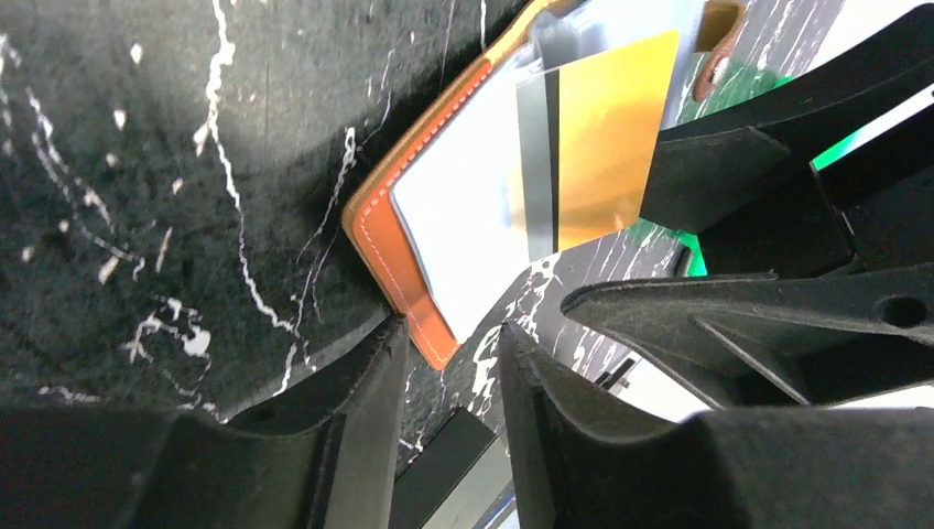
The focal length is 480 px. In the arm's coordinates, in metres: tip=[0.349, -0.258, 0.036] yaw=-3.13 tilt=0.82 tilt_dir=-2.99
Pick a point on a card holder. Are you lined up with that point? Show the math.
Card holder: pixel (402, 254)
Where the gripper would land if it went straight down: (428, 308)
Gap right in the picture ≈ -0.007 m
Gap up in the picture ≈ 0.028 m
Picture right, in the arm's axes = (cos(yaw), sin(yaw)) = (cos(-3.13), sin(-3.13)) = (-1.000, -0.012)
Picture up, in the arm's axes = (-sin(yaw), cos(yaw)) = (0.012, -1.000)
Move = gap right * picture right + gap up * picture up = -0.007 * (-1.000, -0.012) + 0.028 * (0.012, -1.000) = (0.007, -0.028) m
Goal = tip + move = (0.349, -0.258) + (0.007, -0.028) = (0.356, -0.286) m
Distance to move = sqrt(0.007^2 + (-0.028)^2) = 0.029 m
Lined up (within 0.02 m)? 0.029 >= 0.02, so no
